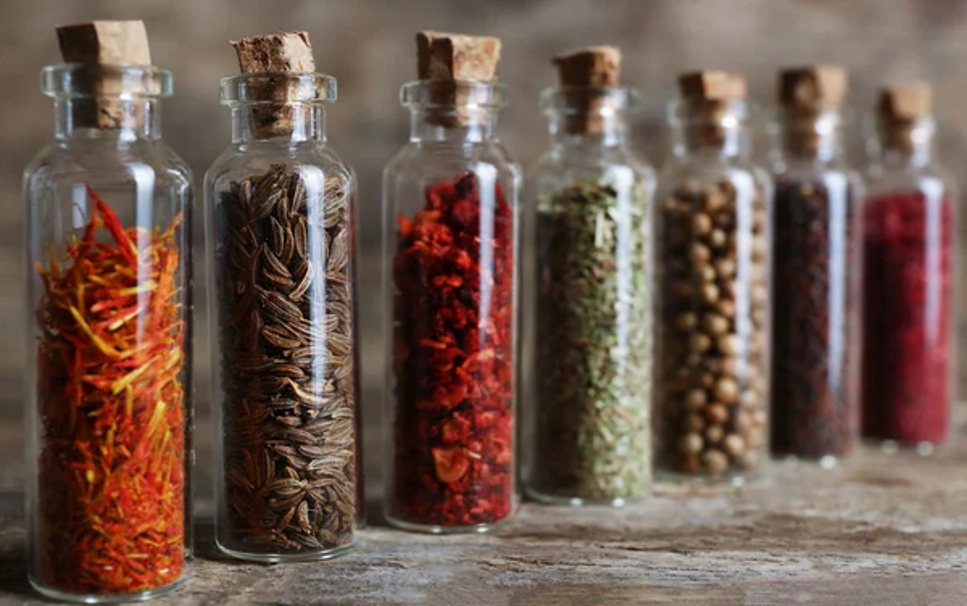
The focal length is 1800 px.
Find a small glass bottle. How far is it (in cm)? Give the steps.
Location: (282, 319)
Opposite edges: (282, 34), (287, 556)
Apparent size = √((287 - 282)² + (556 - 34)²) = 522 px
Actual size ≈ 6.9 cm
Depth = focal length × actual size / apparent size = 1800 × 6.9 / 522 = 23.8 cm
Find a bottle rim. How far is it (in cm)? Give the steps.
Location: (105, 81)
Opposite edges: (41, 79), (173, 83)
Apparent size = √((173 - 41)² + (83 - 79)²) = 132 px
Actual size ≈ 1.7 cm
Depth = focal length × actual size / apparent size = 1800 × 1.7 / 132 = 23.2 cm
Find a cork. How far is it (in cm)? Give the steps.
Location: (105, 53)
Opposite edges: (103, 21), (105, 128)
Apparent size = √((105 - 103)² + (128 - 21)²) = 107 px
Actual size ≈ 1.3 cm
Depth = focal length × actual size / apparent size = 1800 × 1.3 / 107 = 21.9 cm
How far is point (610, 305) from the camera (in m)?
0.271
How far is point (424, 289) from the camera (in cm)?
25.3
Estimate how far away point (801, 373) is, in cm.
30.7
